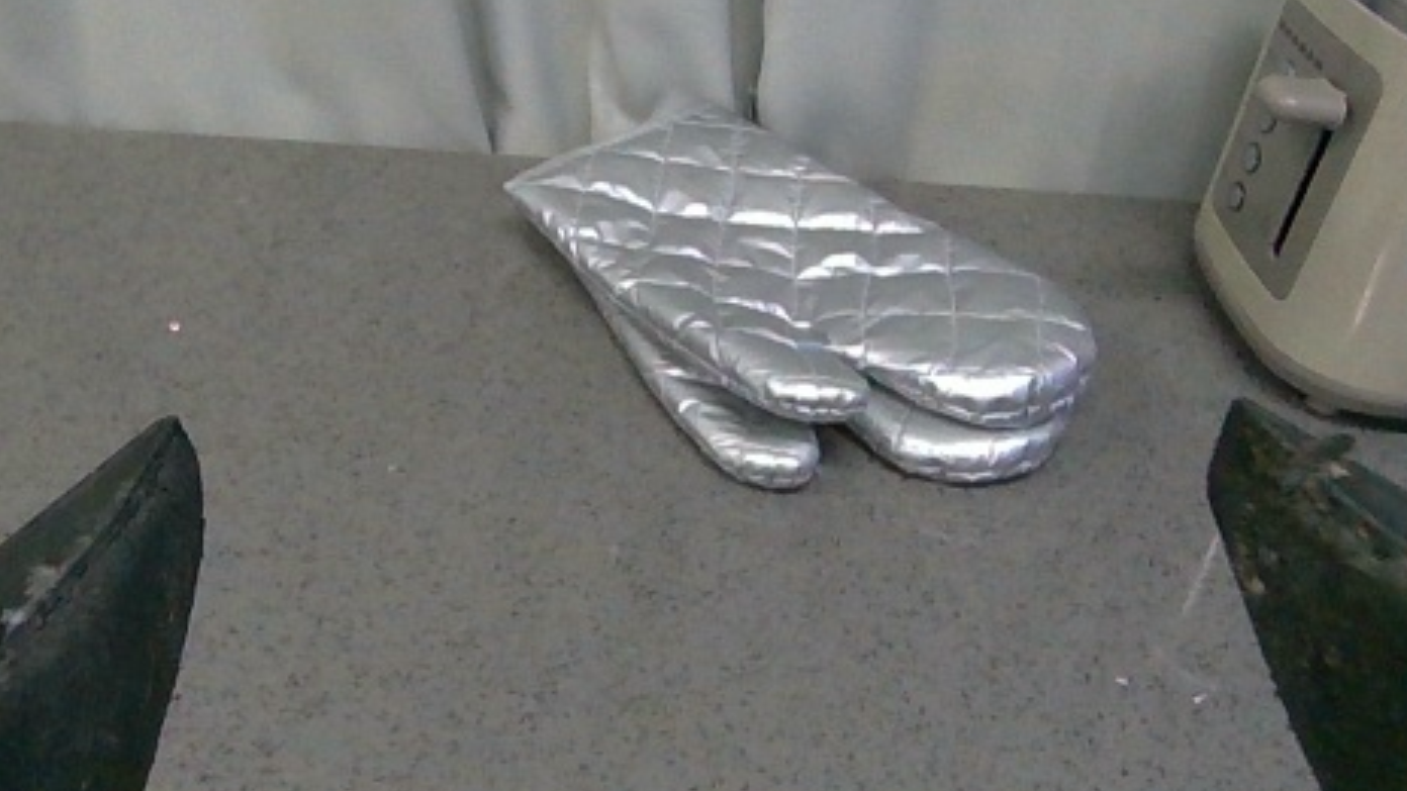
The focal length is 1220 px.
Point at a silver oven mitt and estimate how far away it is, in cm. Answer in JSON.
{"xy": [808, 301], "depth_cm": 53.9}
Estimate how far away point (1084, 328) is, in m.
0.506
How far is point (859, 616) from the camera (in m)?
0.438
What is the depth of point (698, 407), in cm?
50.5
